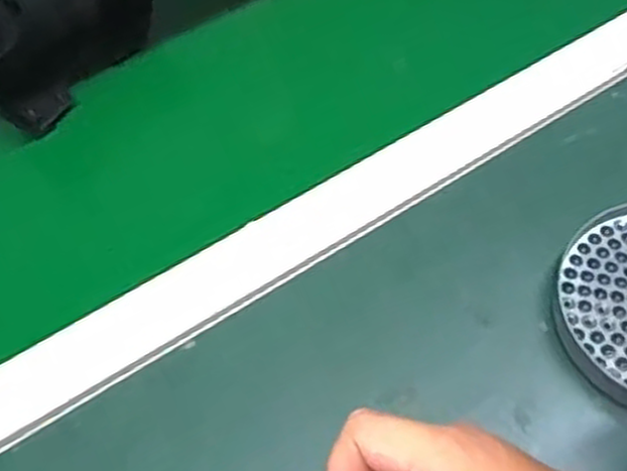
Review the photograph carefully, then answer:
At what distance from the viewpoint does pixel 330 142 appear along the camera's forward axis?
1.225 m

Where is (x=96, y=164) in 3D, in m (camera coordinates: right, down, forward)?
(-0.294, -0.096, 1.079)

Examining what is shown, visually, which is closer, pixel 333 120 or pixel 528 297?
pixel 528 297

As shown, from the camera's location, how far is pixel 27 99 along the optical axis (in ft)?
1.633

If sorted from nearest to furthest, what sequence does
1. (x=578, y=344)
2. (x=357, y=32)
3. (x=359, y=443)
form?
(x=359, y=443)
(x=578, y=344)
(x=357, y=32)

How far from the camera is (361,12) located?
3.770ft

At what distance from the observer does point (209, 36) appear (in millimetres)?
1139

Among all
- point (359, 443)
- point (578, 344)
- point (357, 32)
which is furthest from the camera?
point (357, 32)

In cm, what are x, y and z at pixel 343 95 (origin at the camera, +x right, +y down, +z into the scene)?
(4.6, -21.9, 120.6)

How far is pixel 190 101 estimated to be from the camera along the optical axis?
1151 millimetres

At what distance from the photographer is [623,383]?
1.218 feet

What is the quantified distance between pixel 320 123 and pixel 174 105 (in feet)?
0.734

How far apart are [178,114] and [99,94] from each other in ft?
0.387

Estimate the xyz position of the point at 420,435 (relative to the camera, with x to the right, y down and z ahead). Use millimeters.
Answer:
(42, 77, 303)

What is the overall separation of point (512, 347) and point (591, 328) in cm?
4.1

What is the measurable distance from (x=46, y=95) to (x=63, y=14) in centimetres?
5.3

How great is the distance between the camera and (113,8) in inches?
20.49

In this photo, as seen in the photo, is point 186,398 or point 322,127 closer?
point 186,398

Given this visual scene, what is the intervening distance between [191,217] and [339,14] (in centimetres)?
37.6

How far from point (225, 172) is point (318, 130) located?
0.158 meters

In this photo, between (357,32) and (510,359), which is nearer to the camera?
(510,359)

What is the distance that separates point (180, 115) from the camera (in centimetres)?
114.8

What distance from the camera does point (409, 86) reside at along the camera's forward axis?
1190mm
